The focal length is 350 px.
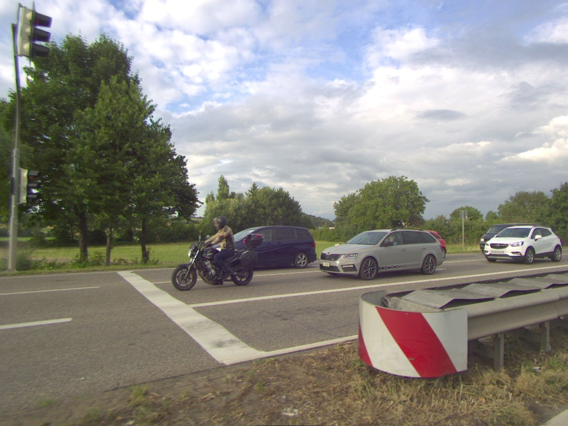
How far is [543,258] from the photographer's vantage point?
15.5 m

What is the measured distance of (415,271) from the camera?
11277mm

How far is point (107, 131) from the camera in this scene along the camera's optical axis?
17.3 meters

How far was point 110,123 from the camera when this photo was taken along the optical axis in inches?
680

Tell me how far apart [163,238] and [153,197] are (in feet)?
194

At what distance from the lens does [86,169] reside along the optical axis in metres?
16.1

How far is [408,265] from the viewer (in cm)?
1084

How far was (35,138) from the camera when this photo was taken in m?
19.6

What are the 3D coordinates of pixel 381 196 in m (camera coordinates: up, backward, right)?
(3.31, -74.02, 20.85)

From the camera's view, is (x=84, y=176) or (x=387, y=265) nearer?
(x=387, y=265)

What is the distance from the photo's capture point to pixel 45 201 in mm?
19370

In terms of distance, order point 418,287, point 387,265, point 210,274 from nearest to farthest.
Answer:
point 418,287, point 210,274, point 387,265

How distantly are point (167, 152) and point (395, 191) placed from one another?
58193 mm

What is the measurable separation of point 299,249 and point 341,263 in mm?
3685

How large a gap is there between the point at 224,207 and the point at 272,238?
6863 centimetres

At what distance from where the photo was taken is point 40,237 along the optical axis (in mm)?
59948

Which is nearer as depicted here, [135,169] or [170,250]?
[135,169]

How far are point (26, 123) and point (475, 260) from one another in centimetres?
2189

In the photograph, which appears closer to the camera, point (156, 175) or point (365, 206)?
point (156, 175)

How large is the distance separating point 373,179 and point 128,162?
2559 inches

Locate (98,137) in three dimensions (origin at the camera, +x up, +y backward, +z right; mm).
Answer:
(3266, -16075, -8429)

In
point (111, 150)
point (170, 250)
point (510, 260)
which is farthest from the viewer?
point (170, 250)

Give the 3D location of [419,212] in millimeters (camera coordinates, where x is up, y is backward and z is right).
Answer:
(6, -71312, 27877)
